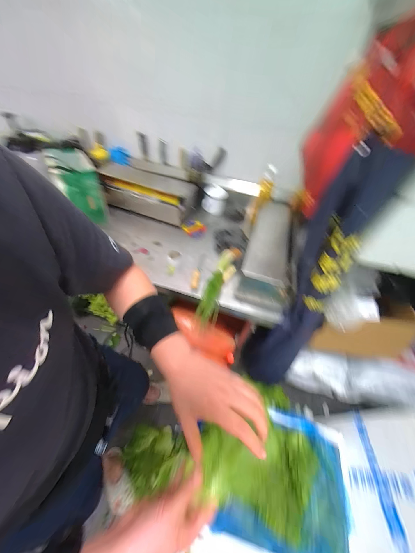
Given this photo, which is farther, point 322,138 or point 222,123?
point 222,123

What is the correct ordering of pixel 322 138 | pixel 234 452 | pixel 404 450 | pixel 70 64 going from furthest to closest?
pixel 70 64, pixel 404 450, pixel 322 138, pixel 234 452

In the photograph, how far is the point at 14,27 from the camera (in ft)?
3.095

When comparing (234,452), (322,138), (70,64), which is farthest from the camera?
(70,64)

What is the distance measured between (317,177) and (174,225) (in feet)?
2.047

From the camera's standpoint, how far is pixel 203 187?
1022 mm

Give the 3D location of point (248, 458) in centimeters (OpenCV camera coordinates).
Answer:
(6.2, 28.0, 30.6)

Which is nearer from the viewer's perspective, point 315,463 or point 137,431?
point 315,463

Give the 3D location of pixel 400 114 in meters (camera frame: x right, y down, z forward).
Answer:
(0.385, -0.323, 0.396)

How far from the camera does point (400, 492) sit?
726mm

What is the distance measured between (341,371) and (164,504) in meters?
0.872

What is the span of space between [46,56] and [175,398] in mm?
1648

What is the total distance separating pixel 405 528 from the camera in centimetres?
70.1

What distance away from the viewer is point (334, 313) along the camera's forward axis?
63.4 cm

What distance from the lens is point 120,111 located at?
41.08 inches

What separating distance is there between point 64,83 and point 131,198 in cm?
75.6

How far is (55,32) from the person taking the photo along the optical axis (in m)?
0.924

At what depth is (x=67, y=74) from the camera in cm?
102.5

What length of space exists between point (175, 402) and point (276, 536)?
86.8cm

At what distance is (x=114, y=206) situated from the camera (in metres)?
1.007

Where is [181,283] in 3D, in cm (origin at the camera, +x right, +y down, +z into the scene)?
(-10.0, 2.5, 76.6)

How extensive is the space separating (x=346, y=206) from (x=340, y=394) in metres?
0.975
